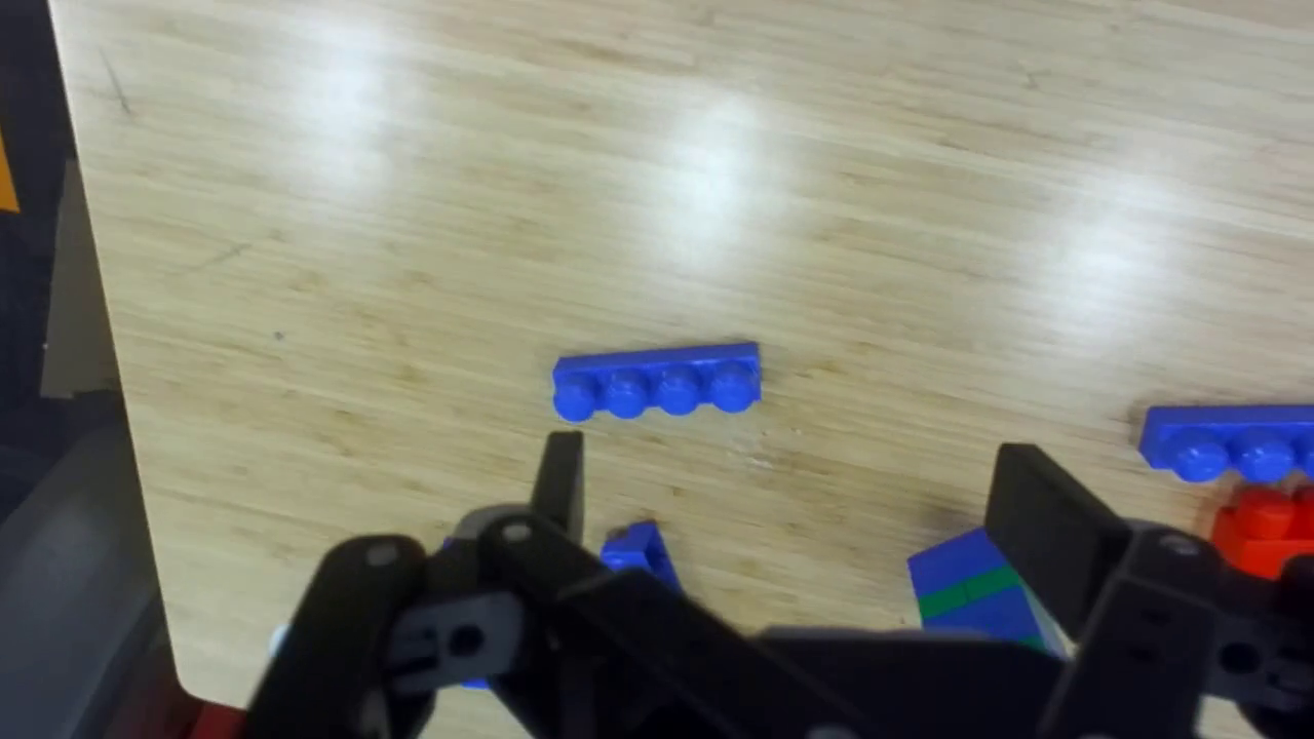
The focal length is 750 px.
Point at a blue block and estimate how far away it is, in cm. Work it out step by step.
Position in the image: (668, 378)
Edge pixels: (555, 391), (759, 376)
Size in the image = sqrt((759 - 555)**2 + (391 - 376)**2) = 205 px
Actual size ~ 12.2 cm
Distance = focal length * actual size / size in the image = 750 * 12.2 / 205 = 44.6 cm
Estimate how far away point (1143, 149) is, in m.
0.38
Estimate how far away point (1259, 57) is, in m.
0.35
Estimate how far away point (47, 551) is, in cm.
103.7
